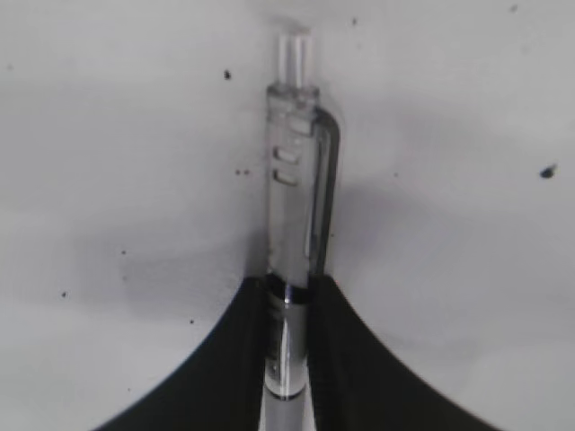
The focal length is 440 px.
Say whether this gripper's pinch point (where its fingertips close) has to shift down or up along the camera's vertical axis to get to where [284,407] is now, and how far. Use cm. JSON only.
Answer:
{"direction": "down", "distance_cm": 3.4}

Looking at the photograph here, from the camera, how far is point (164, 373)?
131 mm

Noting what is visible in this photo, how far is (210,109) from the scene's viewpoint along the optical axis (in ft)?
0.31

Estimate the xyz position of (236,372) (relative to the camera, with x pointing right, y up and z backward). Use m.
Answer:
(-0.009, -0.029, -0.075)

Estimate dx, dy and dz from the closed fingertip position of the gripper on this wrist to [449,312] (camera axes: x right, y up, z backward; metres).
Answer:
(0.045, -0.006, -0.001)

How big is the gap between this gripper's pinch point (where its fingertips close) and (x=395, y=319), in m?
0.03

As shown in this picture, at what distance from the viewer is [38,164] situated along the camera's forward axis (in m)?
0.10

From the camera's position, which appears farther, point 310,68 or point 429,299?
point 429,299

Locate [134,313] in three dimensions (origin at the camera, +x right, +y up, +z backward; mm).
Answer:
(-42, -31, -120)

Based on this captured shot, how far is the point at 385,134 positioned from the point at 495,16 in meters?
0.03

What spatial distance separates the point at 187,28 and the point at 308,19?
2.4cm

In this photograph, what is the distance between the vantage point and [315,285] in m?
0.11

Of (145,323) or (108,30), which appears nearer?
(108,30)

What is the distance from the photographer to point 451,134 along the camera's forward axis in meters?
0.10

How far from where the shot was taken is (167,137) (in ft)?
0.32

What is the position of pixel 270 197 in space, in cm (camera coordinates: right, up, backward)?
(-0.4, 0.0, -10.0)

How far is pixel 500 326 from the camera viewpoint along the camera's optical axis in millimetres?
125

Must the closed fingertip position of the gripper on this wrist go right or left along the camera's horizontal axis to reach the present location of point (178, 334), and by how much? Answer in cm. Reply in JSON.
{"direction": "left", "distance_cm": 3.0}

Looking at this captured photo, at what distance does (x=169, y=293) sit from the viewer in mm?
117

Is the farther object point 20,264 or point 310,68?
point 20,264

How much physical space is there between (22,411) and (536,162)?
0.16 metres

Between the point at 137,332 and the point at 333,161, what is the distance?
0.07 meters

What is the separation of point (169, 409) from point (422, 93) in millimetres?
76

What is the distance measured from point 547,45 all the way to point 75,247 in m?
0.12

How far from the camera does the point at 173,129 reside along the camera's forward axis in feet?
0.32
